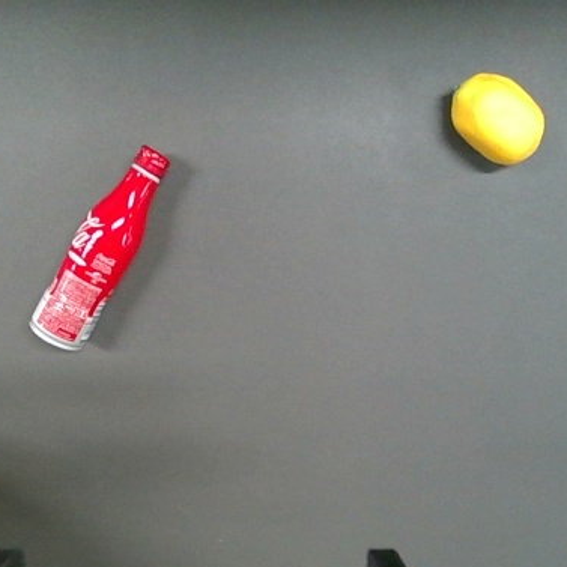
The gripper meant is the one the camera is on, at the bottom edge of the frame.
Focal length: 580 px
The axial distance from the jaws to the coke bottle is thirty-four centimetres.
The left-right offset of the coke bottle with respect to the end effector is ten centimetres left.
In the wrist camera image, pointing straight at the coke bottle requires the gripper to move up.
